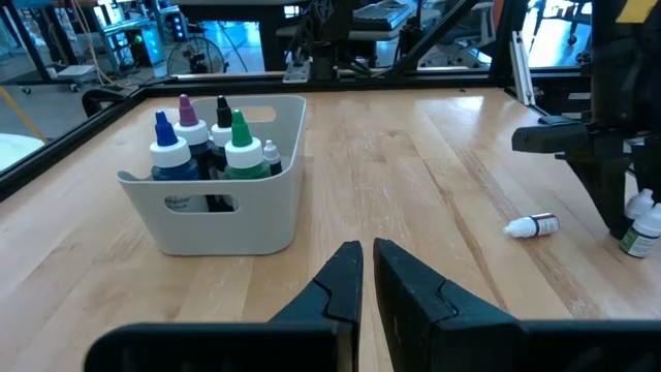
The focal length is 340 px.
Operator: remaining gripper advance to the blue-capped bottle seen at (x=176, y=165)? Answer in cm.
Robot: Roughly 14.8 cm ahead of the tips.
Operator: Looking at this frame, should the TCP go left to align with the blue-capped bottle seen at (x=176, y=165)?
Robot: yep
